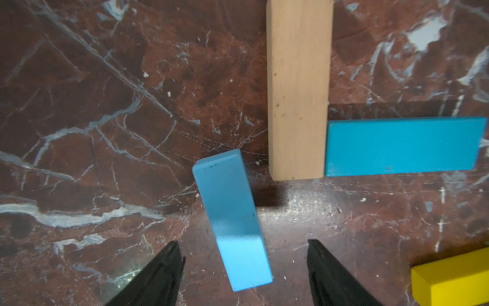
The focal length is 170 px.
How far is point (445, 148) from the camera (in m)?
0.099
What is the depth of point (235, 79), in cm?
10.1
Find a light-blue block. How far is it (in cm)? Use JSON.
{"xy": [219, 174], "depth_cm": 9.8}
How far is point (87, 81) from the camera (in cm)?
9.8
